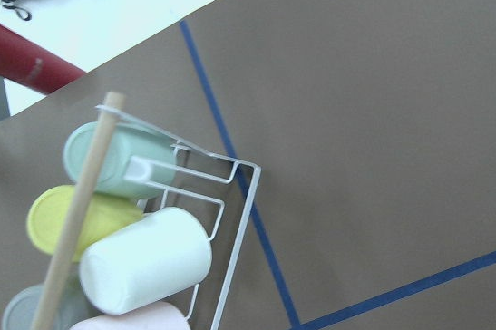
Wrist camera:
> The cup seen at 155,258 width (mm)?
Approx. 63 mm.
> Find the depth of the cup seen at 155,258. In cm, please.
Approx. 32.5 cm.
